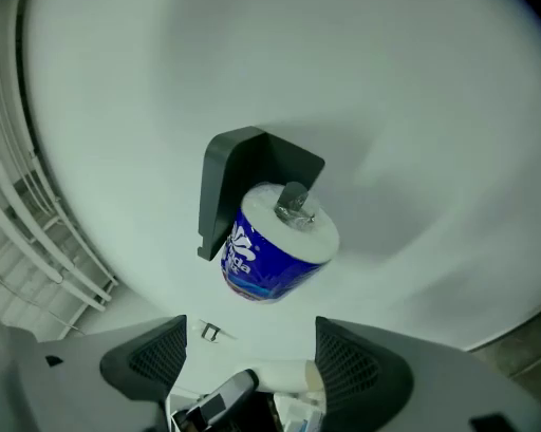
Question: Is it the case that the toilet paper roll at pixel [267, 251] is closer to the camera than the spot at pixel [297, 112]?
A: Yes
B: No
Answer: A

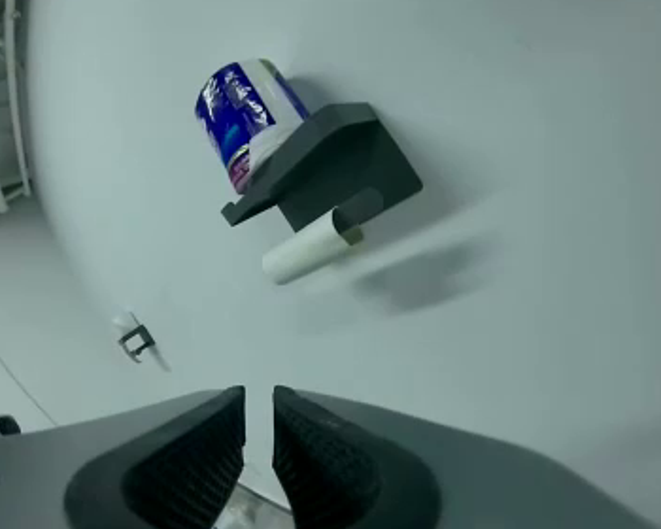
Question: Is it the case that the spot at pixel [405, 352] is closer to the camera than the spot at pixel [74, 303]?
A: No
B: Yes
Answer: B

